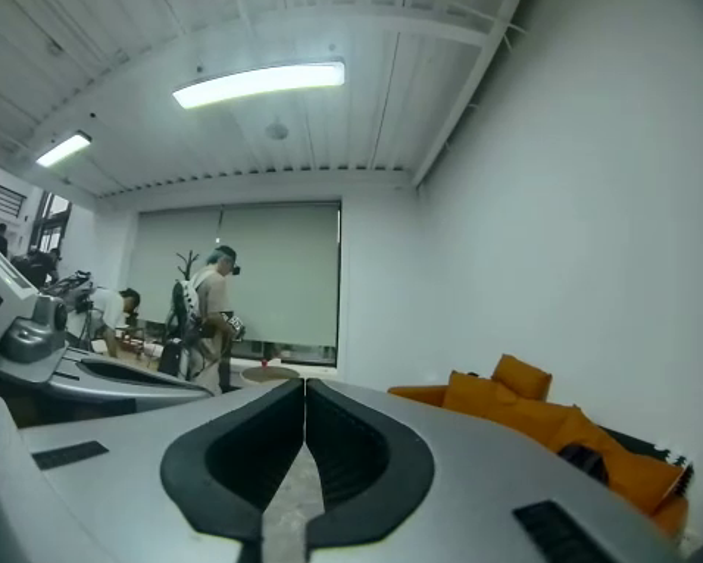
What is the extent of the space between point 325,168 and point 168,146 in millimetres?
1978

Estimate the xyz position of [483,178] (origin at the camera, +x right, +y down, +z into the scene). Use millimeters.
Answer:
(1083, -802, 1583)

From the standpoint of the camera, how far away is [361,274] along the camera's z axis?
2627 mm

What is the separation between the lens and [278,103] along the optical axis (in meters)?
1.544

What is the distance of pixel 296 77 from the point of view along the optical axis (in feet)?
3.399

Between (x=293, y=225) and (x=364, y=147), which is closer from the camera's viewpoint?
(x=364, y=147)

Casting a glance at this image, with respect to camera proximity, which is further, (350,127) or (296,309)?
(296,309)

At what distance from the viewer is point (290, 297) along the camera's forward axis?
266.4cm

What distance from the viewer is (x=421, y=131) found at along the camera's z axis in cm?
203.8

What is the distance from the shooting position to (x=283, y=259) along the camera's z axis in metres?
2.700

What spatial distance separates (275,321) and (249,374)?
727 mm

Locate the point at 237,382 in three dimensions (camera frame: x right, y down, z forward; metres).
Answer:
(-1.351, 1.270, 2.350)

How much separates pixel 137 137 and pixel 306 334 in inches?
122.44

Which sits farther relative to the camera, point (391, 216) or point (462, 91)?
point (391, 216)

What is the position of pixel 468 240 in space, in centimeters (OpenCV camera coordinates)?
(103.7, -34.9, 185.9)

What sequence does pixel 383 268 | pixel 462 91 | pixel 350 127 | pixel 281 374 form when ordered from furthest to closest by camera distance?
pixel 383 268, pixel 281 374, pixel 350 127, pixel 462 91

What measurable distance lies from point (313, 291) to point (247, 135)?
1.958 m

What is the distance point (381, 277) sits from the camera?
8.619ft

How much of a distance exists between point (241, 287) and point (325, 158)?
1960mm

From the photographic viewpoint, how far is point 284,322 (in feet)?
8.646

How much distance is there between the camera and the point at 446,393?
160.1 centimetres

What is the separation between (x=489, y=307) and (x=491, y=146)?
3.980 feet

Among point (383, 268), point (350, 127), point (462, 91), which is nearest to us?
point (462, 91)
